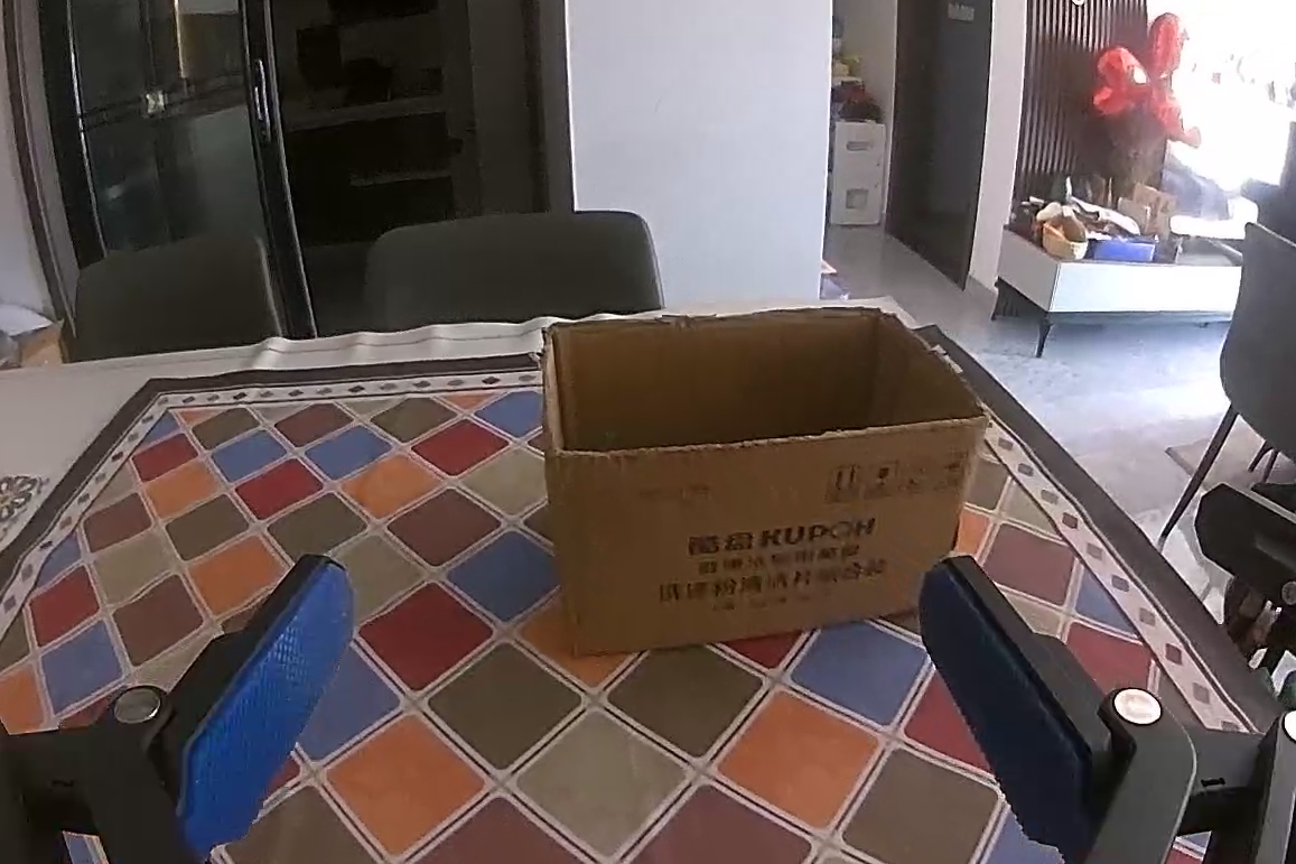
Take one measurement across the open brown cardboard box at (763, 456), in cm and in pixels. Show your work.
Physical size: about 20.7 cm
Edges: (755, 311), (773, 636)
Size in pixels = sqrt((773 - 755)^2 + (636 - 311)^2) = 325 px
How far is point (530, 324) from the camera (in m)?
0.817
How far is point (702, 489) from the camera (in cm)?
32.6
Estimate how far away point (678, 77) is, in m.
1.407
